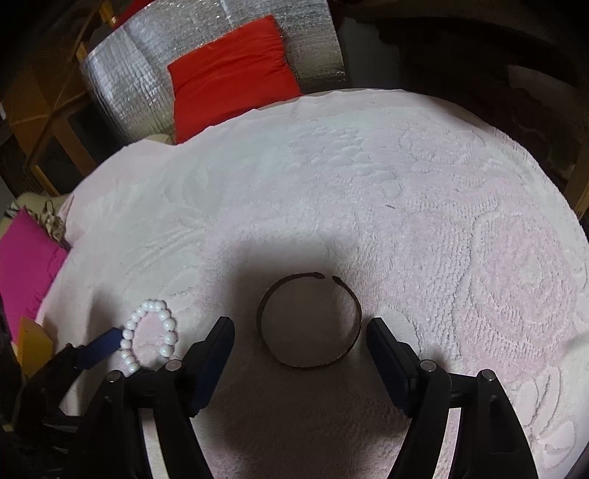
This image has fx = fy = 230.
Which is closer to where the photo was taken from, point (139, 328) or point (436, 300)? Point (436, 300).
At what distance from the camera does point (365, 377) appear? 103 mm.
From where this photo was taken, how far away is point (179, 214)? 225 mm.
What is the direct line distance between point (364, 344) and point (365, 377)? 19 mm.
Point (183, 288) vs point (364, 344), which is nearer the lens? Point (364, 344).
